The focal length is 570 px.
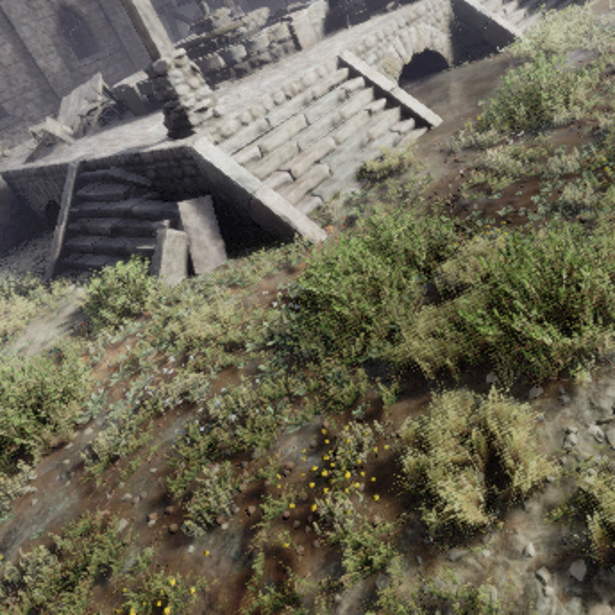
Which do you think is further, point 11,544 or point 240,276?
point 240,276

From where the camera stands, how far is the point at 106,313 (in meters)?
8.13

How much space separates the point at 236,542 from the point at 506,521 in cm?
196

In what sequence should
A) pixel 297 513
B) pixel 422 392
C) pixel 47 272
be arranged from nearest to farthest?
pixel 297 513, pixel 422 392, pixel 47 272

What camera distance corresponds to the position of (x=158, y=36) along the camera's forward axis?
8.81 meters

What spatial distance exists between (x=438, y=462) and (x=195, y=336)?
3700 millimetres

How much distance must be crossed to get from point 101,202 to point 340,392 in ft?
23.8

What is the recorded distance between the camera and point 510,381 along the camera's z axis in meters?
4.37

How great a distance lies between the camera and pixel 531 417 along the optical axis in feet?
13.2

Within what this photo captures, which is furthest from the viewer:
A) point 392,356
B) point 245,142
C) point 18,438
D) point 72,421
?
point 245,142

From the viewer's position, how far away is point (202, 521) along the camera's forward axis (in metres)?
4.60

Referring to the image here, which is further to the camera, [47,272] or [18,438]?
[47,272]

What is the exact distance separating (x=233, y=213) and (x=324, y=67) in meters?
3.43

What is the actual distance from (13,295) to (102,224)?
2.05 metres

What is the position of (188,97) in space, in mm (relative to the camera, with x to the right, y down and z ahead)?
(-1837, -3378, 9113)

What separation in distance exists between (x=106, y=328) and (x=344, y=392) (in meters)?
4.44

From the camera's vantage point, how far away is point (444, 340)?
4.92 metres

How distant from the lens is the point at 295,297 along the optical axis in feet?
23.3

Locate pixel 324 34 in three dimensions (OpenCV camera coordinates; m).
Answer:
(0.48, -7.08, 14.16)

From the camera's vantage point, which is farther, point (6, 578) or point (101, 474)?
point (101, 474)

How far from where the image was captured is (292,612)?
148 inches

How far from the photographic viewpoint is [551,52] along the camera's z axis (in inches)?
420

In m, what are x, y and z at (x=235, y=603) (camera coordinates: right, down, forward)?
(-0.42, 1.86, 3.99)
